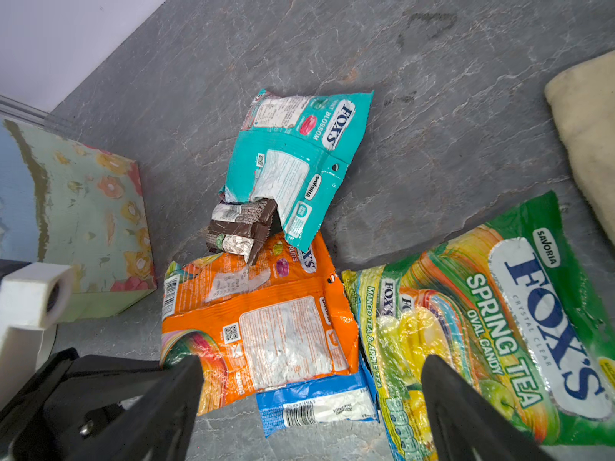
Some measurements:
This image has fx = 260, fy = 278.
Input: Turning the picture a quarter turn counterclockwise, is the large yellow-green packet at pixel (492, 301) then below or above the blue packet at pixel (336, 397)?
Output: above
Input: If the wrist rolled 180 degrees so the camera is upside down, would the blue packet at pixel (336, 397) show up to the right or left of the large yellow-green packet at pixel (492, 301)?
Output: right
